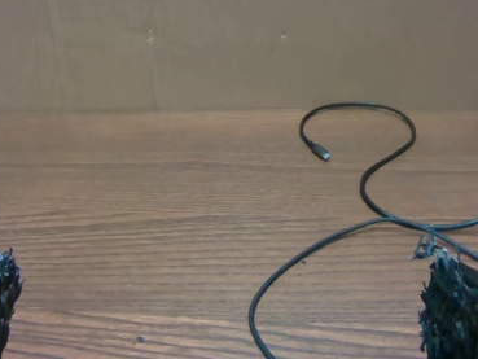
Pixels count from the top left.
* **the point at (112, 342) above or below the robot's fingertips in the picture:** below
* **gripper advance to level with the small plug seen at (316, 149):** 0.38m
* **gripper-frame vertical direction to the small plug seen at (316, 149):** down
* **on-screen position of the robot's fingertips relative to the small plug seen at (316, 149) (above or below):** below
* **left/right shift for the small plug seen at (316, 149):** 0.11m to the right
